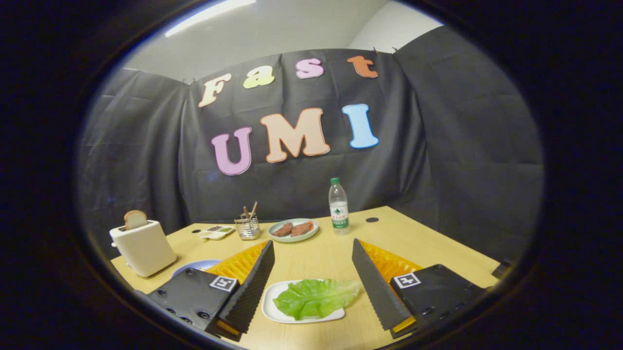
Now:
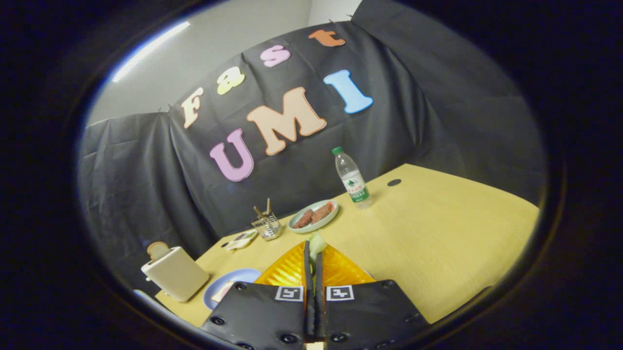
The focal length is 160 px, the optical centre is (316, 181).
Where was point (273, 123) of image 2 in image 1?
[282, 133]
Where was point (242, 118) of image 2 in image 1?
[256, 118]
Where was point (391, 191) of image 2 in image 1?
[367, 226]
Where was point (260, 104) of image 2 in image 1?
[277, 111]
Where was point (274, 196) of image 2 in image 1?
[259, 200]
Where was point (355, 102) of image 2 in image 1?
[362, 139]
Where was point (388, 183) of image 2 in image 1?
[367, 219]
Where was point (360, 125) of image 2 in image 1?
[359, 160]
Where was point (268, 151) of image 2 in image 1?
[269, 158]
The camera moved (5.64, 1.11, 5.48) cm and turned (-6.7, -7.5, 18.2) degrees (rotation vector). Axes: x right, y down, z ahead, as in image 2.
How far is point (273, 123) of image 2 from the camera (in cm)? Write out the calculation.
In image 1: (282, 133)
Lens distortion: too large to triangulate
Estimated depth: about 86.5 cm
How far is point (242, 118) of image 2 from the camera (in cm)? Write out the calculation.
In image 1: (256, 118)
Lens distortion: too large to triangulate
Estimated depth: about 87.8 cm
